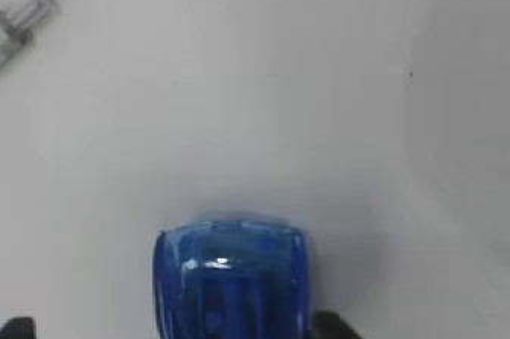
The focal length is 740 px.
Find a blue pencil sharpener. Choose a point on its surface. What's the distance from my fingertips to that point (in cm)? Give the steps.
Where the fingertips would meet: pixel (164, 335), depth ≈ 12.1 cm
Blue pencil sharpener: pixel (227, 277), depth ≈ 17.4 cm
Forward = object depth - fingertip depth = 17.4 - 12.1 = 5.3 cm
Right of the fingertips ≈ 1.4 cm
Down from the fingertips ≈ -0.2 cm
Straight-line distance = sqrt(forward^2 + right^2 + down^2) = sqrt(5.3^2 + 1.4^2 + (-0.2)^2) = 5.5 cm
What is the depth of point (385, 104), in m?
0.179
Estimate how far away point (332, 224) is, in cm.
18.4
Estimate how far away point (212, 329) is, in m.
0.175
